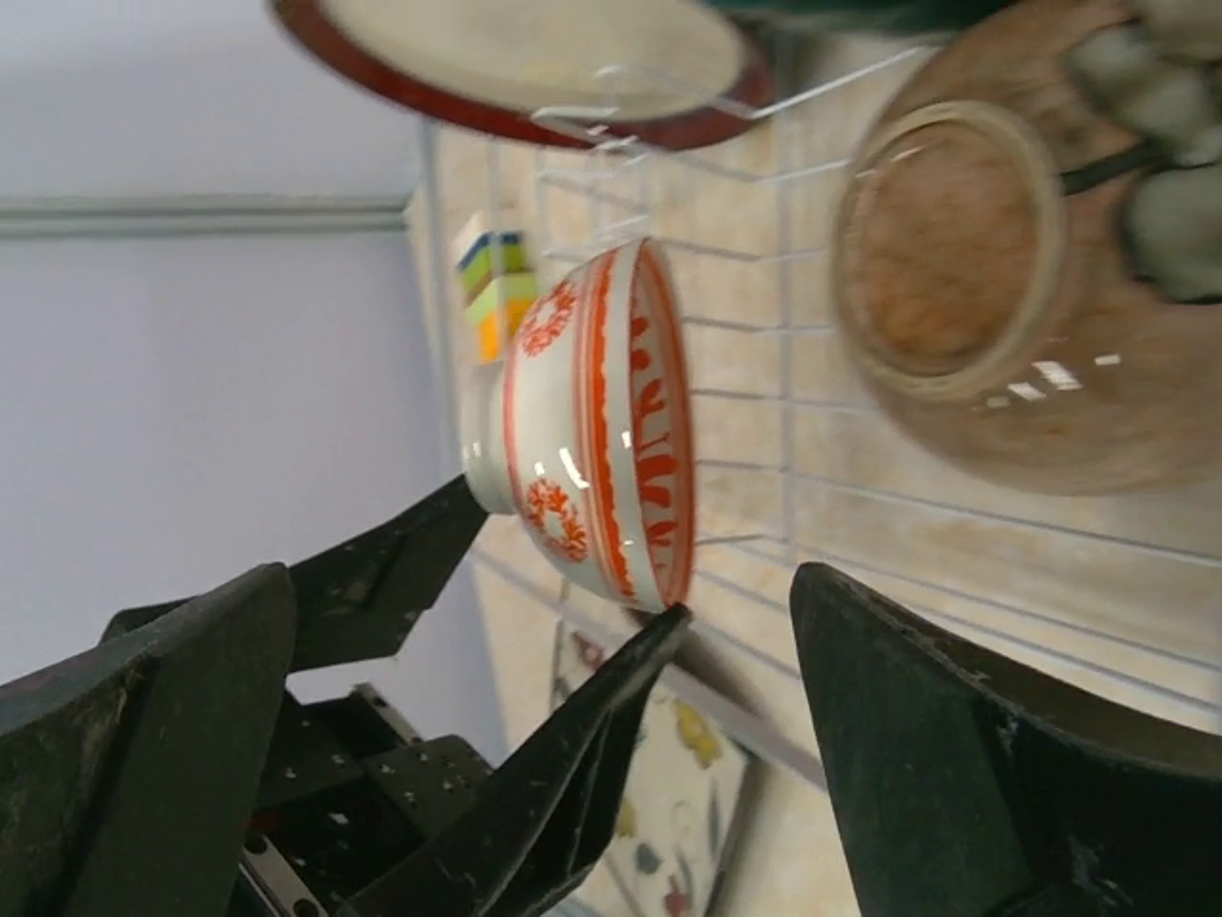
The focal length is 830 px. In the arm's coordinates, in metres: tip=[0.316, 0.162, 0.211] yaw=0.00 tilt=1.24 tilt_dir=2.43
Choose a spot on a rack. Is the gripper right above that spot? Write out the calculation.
Rack: at (1186, 597)
Spot straight below the gripper: (1048, 503)
Gap right in the image ≈ 0.004 m
Gap up in the image ≈ -0.033 m
Image right, in the arm's axes = (cos(yaw), sin(yaw)) = (cos(0.00), sin(0.00)) = (1.000, 0.000)
Image up, in the arm's axes = (-sin(yaw), cos(yaw)) = (0.000, 1.000)
Move = gap right · image right + gap up · image up = 0.004 · (1.000, 0.000) + (-0.033) · (0.000, 1.000) = (0.004, -0.033) m
Goal = tip + move = (0.316, 0.162) + (0.004, -0.033) = (0.320, 0.129) m
Length of the move = √(0.004² + (-0.033)²) = 0.033 m
Lined up (within 0.02 m)? 0.033 ≥ 0.02, so no
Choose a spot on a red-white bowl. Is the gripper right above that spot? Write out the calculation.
Red-white bowl: at (579, 440)
Spot straight below the gripper: (1048, 503)
Gap right in the image ≈ -0.051 m
Gap up in the image ≈ 0.015 m
Image right, in the arm's axes = (cos(yaw), sin(yaw)) = (cos(0.00), sin(0.00)) = (1.000, 0.000)
Image up, in the arm's axes = (-sin(yaw), cos(yaw)) = (0.000, 1.000)
Move = gap right · image right + gap up · image up = -0.051 · (1.000, 0.000) + 0.015 · (0.000, 1.000) = (-0.051, 0.015) m
Goal = tip + move = (0.316, 0.162) + (-0.051, 0.015) = (0.265, 0.177) m
Length of the move = √((-0.051)² + 0.015²) = 0.053 m
Lined up (within 0.02 m)? 0.053 ≥ 0.02, so no
